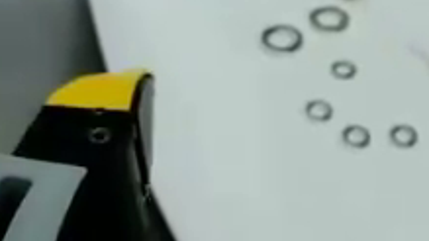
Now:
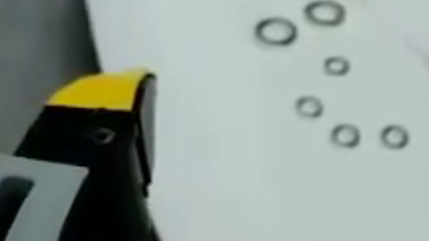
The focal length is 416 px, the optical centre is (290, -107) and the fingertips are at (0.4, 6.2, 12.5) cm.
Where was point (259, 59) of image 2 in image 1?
[266, 65]
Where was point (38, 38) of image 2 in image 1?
[41, 48]
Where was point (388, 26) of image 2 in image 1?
[393, 30]
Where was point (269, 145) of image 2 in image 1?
[277, 148]
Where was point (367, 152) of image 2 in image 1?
[376, 151]
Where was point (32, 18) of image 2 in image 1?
[35, 29]
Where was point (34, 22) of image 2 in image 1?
[37, 33]
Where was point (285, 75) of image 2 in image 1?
[292, 80]
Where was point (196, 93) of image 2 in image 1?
[204, 100]
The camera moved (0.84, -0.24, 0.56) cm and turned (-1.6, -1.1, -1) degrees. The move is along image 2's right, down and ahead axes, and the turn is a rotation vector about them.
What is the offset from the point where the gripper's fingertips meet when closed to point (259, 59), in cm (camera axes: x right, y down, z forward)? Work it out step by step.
Match in image 1: (266, 65)
Lens distortion: large, but it has little effect on this depth
Without the rotation = (266, 65) rotated by (1.6, 1.1, 1) degrees = (271, 51)
Disparity in x = 271 - 259 = 12 px
Pixels from centre = 271 - 290 = -19 px
Depth = (focal length * move right - pixels from centre * move ahead) / disparity = (416 * 0.84 - (-19) * 0.56) / 12 = (349.44 - (-10.64)) / 12 = 360.08 / 12 = 30.0 cm
Right of the camera: about -2.3 cm
Down from the camera: about 12.7 cm
From the fingertips = (right, down, depth) - fingertips = (-2.3, 12.7, 30.0) - (0.4, 6.2, 12.5) = (-2.7, 6.5, 17.5) cm
Between the fingers? no
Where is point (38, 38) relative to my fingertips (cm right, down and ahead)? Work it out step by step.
Match in image 1: (41, 48)
Lens distortion: too large to triangulate
Depth by eye: about 27.1 cm
Right of the camera: about -19.9 cm
Down from the camera: about 11.4 cm
From the fingertips = (right, down, depth) - fingertips = (-19.9, 11.4, 27.1) - (0.4, 6.2, 12.5) = (-20.3, 5.2, 14.6) cm
Between the fingers? no
